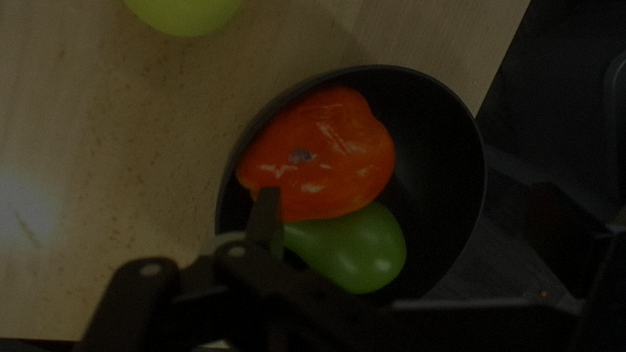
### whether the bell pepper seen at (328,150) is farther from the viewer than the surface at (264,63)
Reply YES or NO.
NO.

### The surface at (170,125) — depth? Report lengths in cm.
Roughly 26.5 centimetres from the viewpoint.

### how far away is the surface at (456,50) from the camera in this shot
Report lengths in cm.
I'd estimate 30.9 centimetres.

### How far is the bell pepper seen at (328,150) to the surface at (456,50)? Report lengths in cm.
About 14.7 centimetres apart.

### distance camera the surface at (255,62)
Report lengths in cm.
26.8 centimetres.

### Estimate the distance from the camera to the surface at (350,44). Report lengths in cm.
Depth: 28.3 centimetres.

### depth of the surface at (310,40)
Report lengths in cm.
Approximately 27.4 centimetres.

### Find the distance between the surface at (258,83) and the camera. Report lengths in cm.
Somewhere near 27.3 centimetres.

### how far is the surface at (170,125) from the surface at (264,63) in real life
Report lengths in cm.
About 6.6 centimetres, straight-line.

